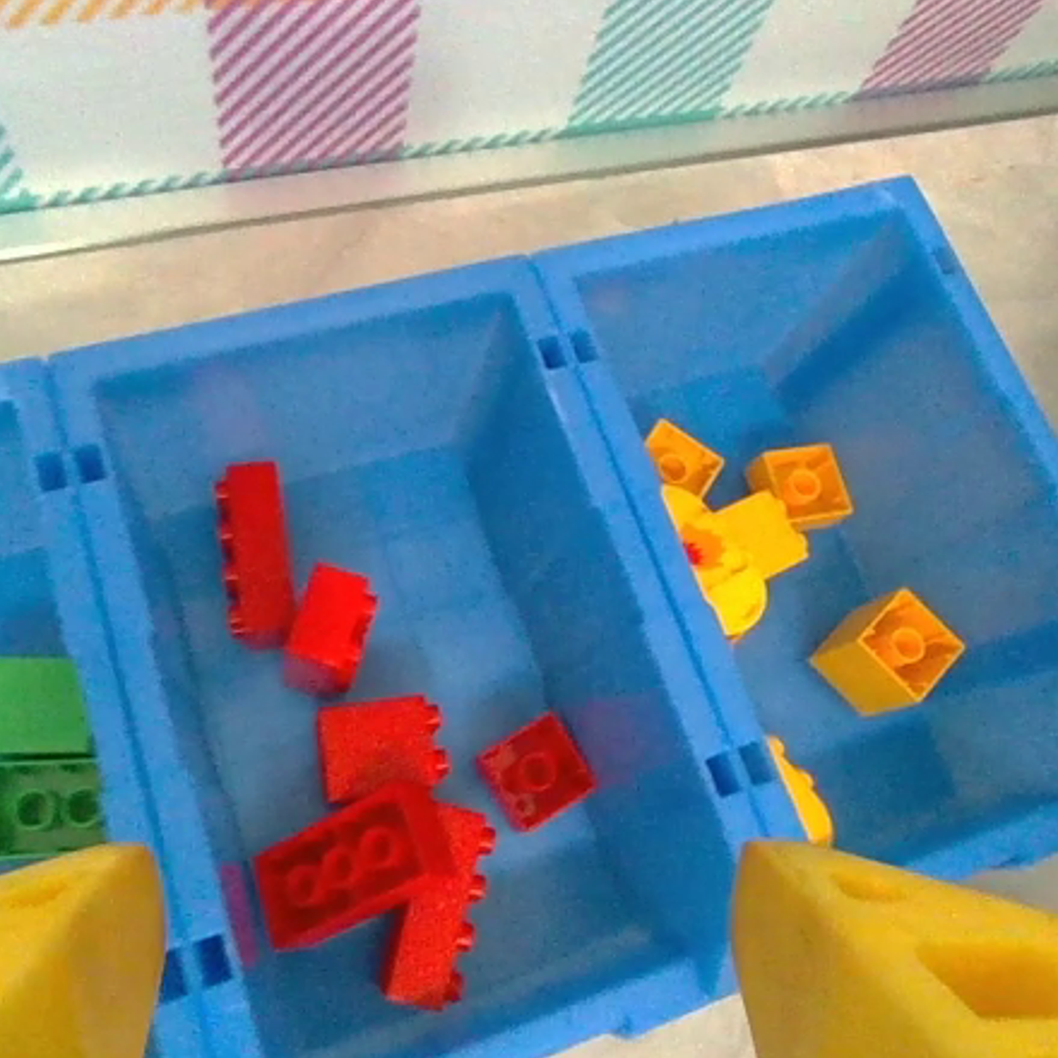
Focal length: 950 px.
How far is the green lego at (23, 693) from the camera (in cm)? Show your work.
Real span ≈ 3.1 cm
Edge pixels: (23, 659), (25, 753)
Span in pixels = √((25 − 23)² + (753 − 659)²) = 94 px
Distance = focal length × real span ÷ span in pixels = 950 × 3.1 ÷ 94 = 31.3 cm
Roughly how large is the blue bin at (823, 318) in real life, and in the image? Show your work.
Real span ≈ 25.0 cm
Edge pixels: (696, 224), (1045, 855)
Span in pixels = √((1045 − 696)² + (855 − 224)²) = 721 px
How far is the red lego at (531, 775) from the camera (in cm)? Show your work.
Real span ≈ 3.5 cm
Edge pixels: (495, 798), (577, 747)
Span in pixels = √((577 − 495)² + (798 − 747)²) = 97 px
Distance = focal length × real span ÷ span in pixels = 950 × 3.5 ÷ 97 = 34.3 cm
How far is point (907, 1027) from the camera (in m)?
0.061
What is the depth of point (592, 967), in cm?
32.8
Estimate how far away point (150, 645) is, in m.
0.249
